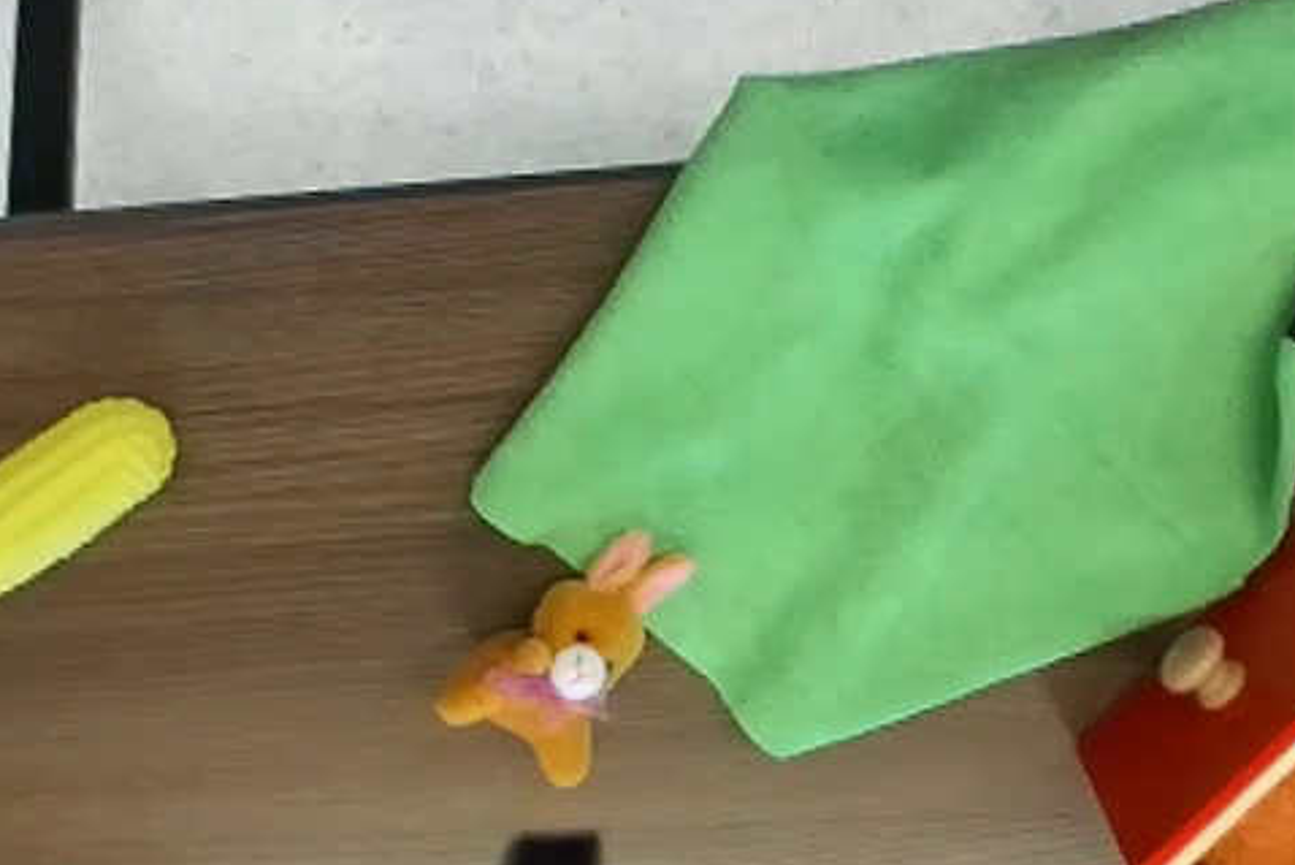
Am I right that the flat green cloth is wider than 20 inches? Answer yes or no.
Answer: No
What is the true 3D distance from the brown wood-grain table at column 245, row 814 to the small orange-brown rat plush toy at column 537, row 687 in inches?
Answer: 4.6
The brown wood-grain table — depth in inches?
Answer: 26.4
